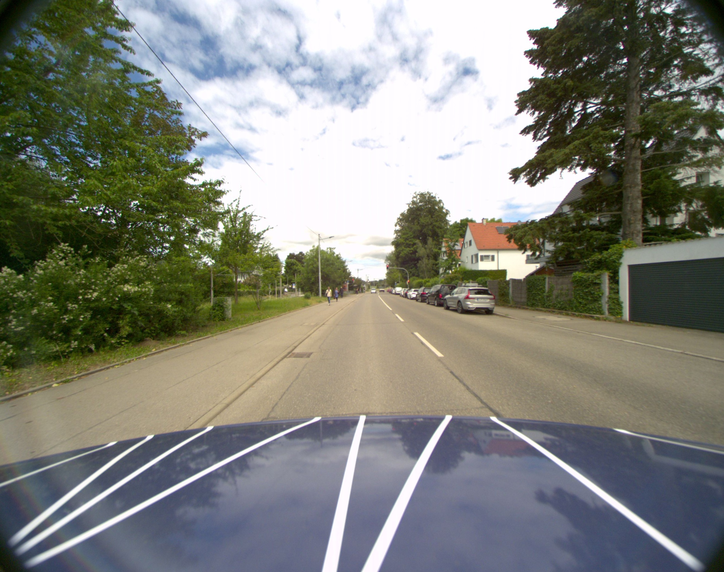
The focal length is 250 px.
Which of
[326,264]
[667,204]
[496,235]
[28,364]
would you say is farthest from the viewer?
[496,235]

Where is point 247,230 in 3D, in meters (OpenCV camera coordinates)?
(-7.63, -3.86, 16.74)

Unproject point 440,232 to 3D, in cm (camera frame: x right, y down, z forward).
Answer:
(1820, -1327, 5977)

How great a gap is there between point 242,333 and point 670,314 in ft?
50.7

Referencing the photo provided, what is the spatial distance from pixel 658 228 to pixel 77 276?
28652 millimetres

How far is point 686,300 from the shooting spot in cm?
867

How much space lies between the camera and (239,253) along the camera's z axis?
58.6 feet

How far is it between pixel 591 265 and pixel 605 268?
0.74 m

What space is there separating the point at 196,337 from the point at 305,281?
3136 cm

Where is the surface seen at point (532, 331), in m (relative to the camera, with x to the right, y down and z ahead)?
(6.96, 1.74, 10.47)

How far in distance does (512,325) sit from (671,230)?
10849mm

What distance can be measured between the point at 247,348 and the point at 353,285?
6313 cm

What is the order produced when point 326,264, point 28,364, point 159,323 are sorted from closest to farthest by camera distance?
point 28,364 < point 159,323 < point 326,264

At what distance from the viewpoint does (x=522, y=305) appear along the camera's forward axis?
16.9 m

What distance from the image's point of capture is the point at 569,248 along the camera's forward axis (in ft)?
47.5

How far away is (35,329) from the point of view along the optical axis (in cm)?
480

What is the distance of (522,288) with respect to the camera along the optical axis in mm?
16850

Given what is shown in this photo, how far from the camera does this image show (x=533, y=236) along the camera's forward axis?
47.1 feet

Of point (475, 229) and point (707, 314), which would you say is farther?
point (475, 229)

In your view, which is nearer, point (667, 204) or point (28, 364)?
point (28, 364)

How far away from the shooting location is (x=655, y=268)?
9.54 m

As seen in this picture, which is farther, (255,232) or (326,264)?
(326,264)

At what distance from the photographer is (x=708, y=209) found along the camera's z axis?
1247cm
